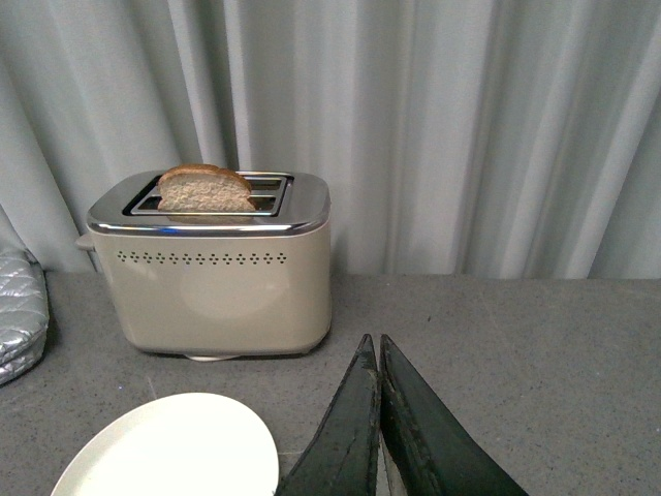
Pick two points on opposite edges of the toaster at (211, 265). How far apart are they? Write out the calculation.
Real size ≈ 23.5 cm
Edge pixels: (101, 265), (328, 265)
Size in the image = 328 - 101 = 227 px
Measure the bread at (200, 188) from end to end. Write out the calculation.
Real size ≈ 9.0 cm
Edge pixels: (159, 188), (250, 188)
Size in the image = 250 - 159 = 91 px
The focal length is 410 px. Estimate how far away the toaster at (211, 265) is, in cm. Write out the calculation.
Distance = focal length · real size / size in the image = 410 · 23.5 / 227 = 42.4 cm
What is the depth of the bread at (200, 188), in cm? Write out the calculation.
Distance = focal length · real size / size in the image = 410 · 9.0 / 91 = 40.5 cm
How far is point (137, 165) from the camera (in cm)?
55.7
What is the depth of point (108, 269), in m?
0.421
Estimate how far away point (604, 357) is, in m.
0.492
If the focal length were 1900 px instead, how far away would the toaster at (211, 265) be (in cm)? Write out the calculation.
Distance = focal length · real size / size in the image = 1900 · 23.5 / 227 = 196.7 cm
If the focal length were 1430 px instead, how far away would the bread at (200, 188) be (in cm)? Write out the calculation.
Distance = focal length · real size / size in the image = 1430 · 9.0 / 91 = 141.4 cm
